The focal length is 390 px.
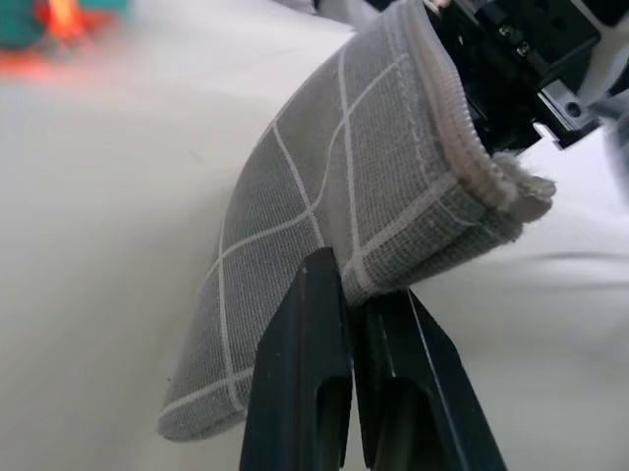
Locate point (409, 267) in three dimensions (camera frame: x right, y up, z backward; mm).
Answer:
(16, -5, -66)

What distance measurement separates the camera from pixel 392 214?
0.067 m

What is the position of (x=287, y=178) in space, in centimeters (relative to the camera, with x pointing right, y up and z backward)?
(-0.9, 2.0, -13.3)

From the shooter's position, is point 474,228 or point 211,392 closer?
point 474,228

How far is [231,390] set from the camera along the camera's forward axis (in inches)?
3.65

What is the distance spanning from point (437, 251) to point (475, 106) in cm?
12.3

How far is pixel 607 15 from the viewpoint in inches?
5.49

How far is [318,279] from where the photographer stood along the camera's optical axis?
0.231 ft

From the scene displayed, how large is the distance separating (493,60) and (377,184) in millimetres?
108

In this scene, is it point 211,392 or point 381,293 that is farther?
point 211,392

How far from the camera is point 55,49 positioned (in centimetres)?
32.0

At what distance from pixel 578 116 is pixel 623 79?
32 mm

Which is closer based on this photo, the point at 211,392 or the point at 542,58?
the point at 211,392

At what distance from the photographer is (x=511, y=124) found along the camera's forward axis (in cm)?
16.1

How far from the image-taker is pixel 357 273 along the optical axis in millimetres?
70

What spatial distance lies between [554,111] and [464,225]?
0.360ft

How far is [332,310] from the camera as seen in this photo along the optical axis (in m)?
0.065

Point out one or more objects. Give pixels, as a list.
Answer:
- flat grey plaid fabric pouch (324, 226)
